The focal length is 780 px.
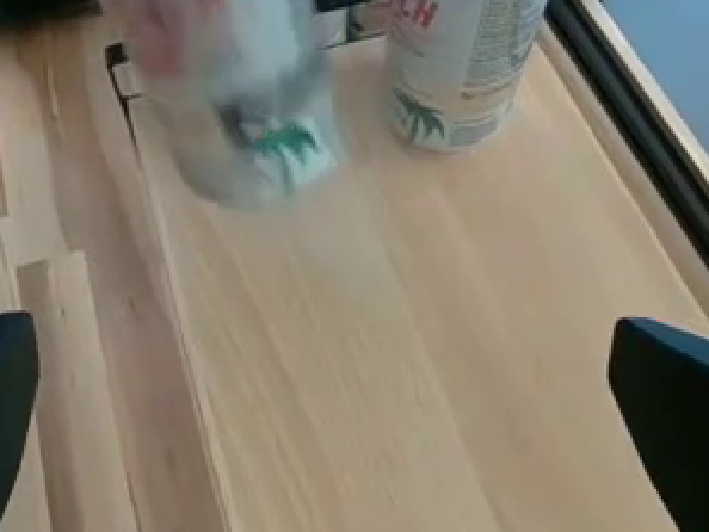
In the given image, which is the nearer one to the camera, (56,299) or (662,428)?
(662,428)

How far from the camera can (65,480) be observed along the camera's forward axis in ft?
1.37

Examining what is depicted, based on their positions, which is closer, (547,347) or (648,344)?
(648,344)

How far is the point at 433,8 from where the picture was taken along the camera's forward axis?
27.1 centimetres

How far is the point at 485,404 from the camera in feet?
0.97

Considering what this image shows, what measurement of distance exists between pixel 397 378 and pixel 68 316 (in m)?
0.25

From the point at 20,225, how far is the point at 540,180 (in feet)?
1.09

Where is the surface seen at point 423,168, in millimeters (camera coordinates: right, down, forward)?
(29, -43, 340)

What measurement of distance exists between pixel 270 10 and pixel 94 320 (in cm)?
30.7

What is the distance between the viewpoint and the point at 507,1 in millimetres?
264

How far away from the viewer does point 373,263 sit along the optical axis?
0.32m

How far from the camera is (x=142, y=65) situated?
0.21 metres

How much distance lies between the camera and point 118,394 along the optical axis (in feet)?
1.44

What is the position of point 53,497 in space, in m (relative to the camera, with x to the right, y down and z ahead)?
(-0.164, 0.125, 0.413)

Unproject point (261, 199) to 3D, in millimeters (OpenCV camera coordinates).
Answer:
(-30, -22, 246)

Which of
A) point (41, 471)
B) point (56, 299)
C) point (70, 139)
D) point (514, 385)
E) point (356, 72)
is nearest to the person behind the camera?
point (514, 385)

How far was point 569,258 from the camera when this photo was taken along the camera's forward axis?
32.5 centimetres

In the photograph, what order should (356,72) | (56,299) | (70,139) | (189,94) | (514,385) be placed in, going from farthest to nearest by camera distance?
(70,139) → (56,299) → (356,72) → (514,385) → (189,94)

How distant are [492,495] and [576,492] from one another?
2.9 cm

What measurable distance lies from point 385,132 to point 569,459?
15.4 centimetres

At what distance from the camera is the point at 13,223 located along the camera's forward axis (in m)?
0.49

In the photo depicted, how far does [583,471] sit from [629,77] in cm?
33.6
